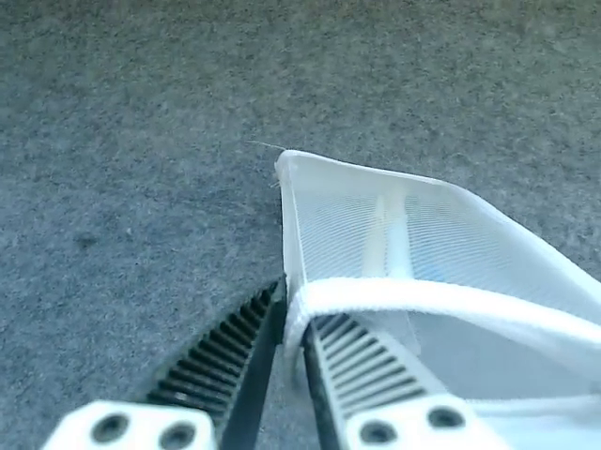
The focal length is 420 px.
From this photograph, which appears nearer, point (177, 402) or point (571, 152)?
point (177, 402)

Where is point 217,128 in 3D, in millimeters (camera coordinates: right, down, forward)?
(-68, -79, 343)

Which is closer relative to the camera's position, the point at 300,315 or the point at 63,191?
the point at 300,315

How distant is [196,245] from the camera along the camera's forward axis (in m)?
0.306

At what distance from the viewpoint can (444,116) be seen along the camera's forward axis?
0.335 meters

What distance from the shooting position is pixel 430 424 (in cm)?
7.3

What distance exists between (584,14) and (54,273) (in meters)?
0.484

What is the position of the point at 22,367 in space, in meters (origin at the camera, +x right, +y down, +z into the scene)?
(-0.185, 0.094, 0.281)

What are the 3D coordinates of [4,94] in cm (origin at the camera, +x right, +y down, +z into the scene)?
(-26.1, -11.6, 37.1)

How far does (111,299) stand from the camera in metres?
0.295

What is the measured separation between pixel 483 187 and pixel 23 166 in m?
0.356

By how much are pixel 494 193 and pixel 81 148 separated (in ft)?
1.055

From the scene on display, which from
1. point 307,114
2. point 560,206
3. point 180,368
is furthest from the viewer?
point 307,114

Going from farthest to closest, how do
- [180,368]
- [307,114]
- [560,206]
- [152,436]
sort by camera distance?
[307,114], [560,206], [180,368], [152,436]

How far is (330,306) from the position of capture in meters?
0.107

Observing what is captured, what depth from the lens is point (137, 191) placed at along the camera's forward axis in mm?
326

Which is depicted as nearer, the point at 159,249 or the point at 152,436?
the point at 152,436

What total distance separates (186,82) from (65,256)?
171 mm

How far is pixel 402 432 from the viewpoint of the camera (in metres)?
0.071

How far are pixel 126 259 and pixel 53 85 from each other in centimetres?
18.4

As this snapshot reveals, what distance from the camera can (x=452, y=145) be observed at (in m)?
0.325

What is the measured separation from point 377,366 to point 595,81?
1.196 feet

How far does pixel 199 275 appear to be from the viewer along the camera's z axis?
0.297 metres
